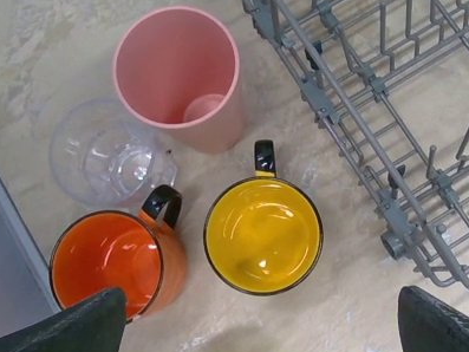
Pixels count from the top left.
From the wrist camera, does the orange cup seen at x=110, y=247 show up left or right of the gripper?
left
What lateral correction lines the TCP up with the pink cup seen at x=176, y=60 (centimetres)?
left: 7.7 centimetres
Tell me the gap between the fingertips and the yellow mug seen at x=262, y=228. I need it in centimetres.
approximately 27.4 centimetres
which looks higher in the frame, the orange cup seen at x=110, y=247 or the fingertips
the orange cup seen at x=110, y=247
